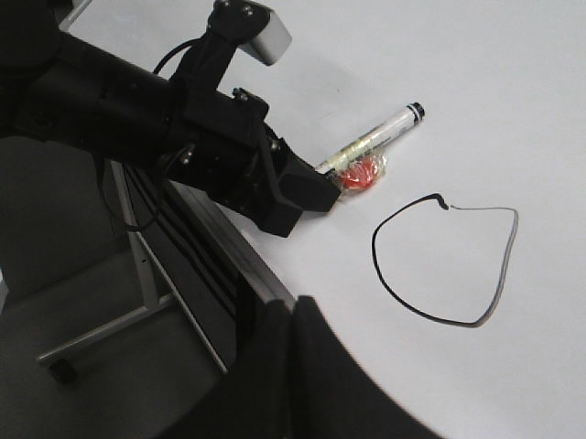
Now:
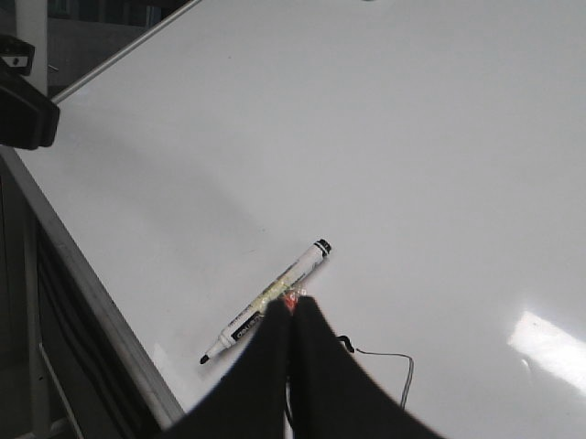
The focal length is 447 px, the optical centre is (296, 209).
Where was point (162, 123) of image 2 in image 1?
out of view
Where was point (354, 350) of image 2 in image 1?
[449, 207]
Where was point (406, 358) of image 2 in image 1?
[511, 211]
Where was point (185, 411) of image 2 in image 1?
[277, 275]
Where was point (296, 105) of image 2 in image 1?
out of view
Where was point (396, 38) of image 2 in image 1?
out of view
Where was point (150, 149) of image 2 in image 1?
[206, 18]
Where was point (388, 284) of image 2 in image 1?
[487, 134]
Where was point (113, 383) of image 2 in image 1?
[207, 257]
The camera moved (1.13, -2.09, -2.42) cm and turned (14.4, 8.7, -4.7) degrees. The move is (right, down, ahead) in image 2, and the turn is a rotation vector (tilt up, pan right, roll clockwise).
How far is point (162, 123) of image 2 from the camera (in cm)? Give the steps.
Match in image 1: out of view, so can't triangulate
Depth ≈ 55.5 cm
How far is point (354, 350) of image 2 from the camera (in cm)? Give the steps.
Match in image 1: (449, 207)
Lens distortion: small
Corrected for the turn = (449, 207) rotated by (-14.4, -8.7, 4.7) degrees = (375, 329)
Parallax in x = 375 − 354 = 21 px
Pixels from centre = 375 − 296 = 79 px
Depth = (focal length × move right − pixels from centre × move ahead) ÷ parallax = (447 × 1.13 − 79 × (-2.42)) ÷ 21 = (505.11 − (-191.18)) ÷ 21 = 696.29 ÷ 21 = 33.2 cm
